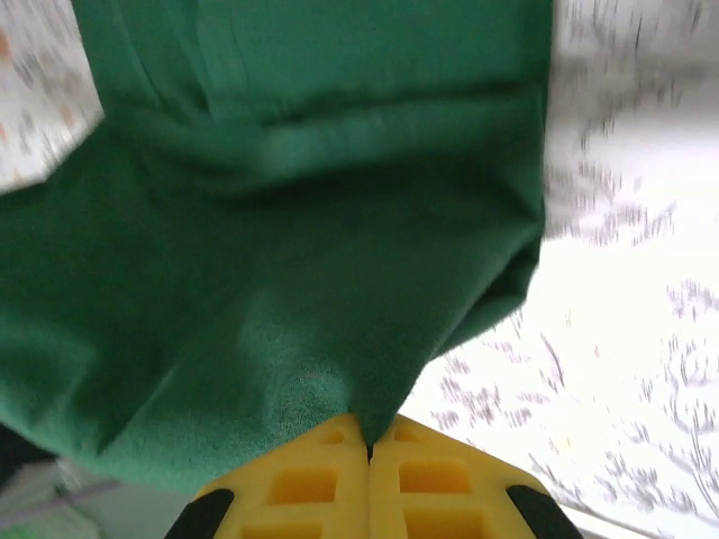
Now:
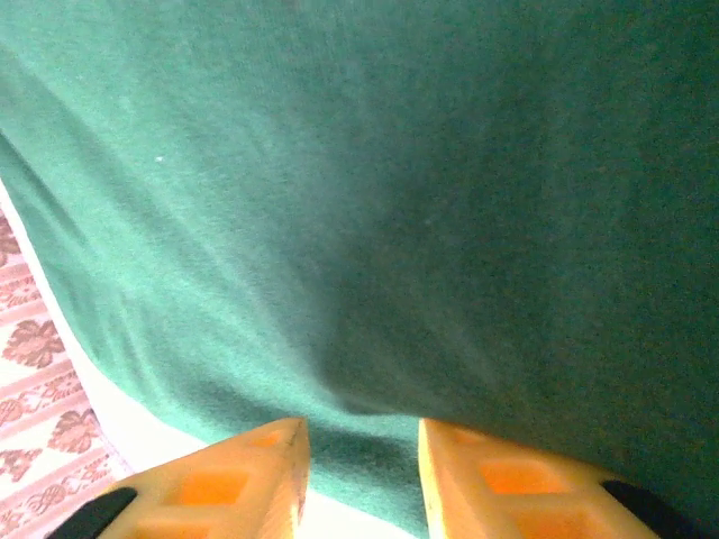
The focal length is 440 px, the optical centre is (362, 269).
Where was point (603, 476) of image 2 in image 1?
on the gripper
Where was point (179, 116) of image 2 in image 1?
out of view
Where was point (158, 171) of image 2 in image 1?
out of view
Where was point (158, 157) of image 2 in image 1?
out of view
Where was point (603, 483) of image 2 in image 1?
on the gripper
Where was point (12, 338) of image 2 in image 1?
out of view
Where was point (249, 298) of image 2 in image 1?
out of view
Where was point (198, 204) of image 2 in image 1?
out of view
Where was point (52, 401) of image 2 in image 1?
out of view
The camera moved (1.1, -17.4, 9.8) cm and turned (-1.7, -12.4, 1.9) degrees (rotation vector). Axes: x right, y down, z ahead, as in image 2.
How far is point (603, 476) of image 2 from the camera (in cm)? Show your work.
In image 1: it moves with the camera, so can't triangulate
Estimated depth ~ 6.5 cm
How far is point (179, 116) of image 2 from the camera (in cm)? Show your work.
In image 1: out of view, so can't triangulate
Estimated depth ~ 11.3 cm
